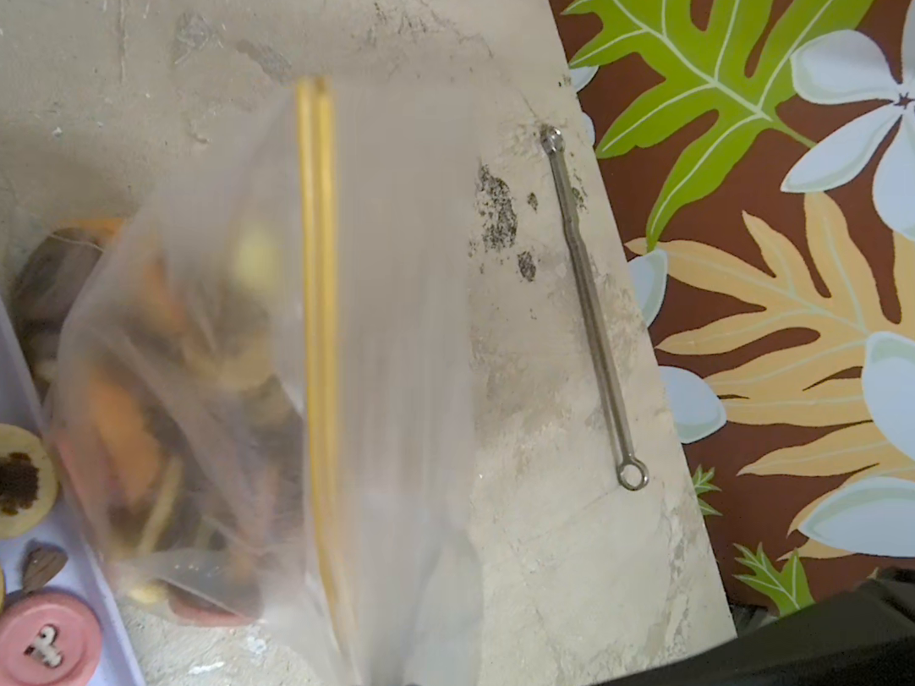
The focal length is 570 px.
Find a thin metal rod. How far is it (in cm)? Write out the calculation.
Location: (632, 472)
Edge pixels: (543, 126), (637, 489)
Size in the image = sqrt((637 - 543)^2 + (489 - 126)^2) = 375 px
Actual size ≈ 25.0 cm
Distance = focal length * actual size / size in the image = 570 * 25.0 / 375 = 38.0 cm
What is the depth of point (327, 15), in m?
0.29
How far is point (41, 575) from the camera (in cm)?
16.9
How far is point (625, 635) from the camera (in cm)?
36.8
